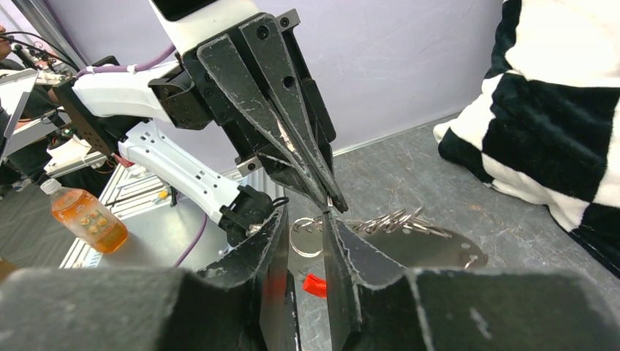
how long the orange bottle in real life
A) 18 cm
B) 74 cm
C) 149 cm
D) 36 cm
A) 18 cm
